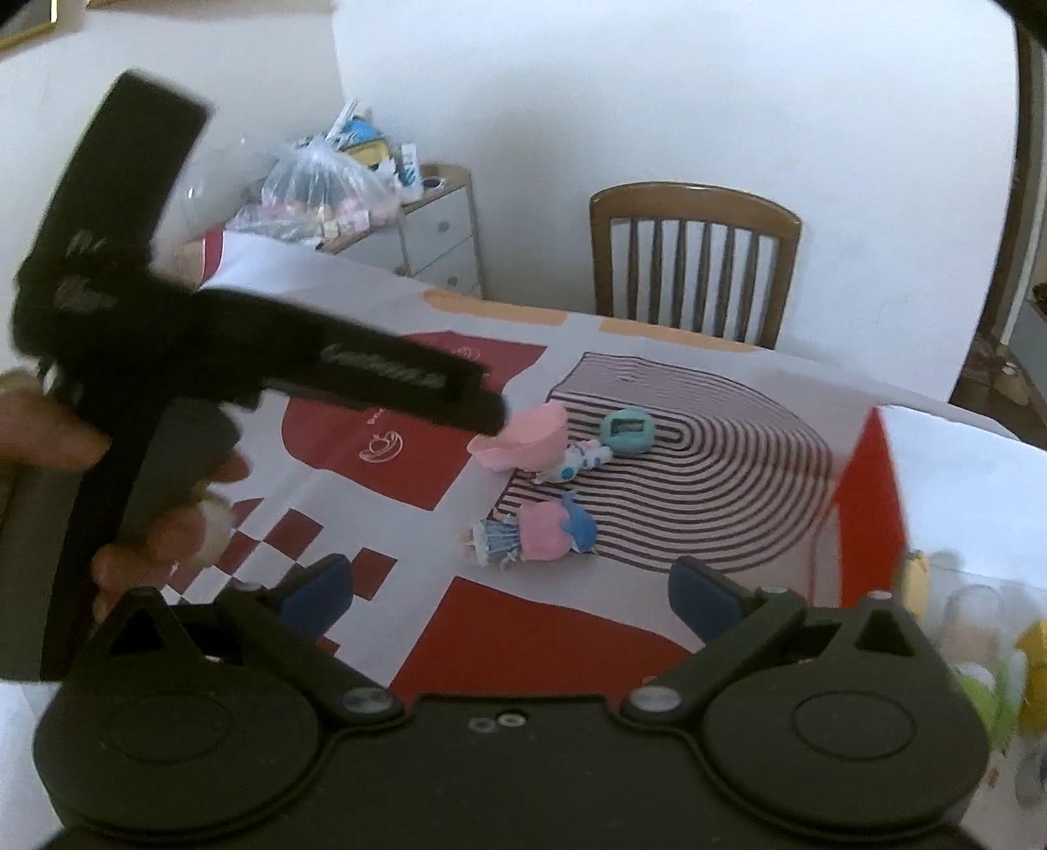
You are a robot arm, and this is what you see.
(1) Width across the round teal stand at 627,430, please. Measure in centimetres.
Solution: 4.0 centimetres
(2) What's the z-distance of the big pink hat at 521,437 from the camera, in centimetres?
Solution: 32.2 centimetres
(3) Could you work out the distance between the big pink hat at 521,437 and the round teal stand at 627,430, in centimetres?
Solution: 7.4 centimetres
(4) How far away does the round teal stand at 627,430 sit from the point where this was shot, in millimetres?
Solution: 329 millimetres
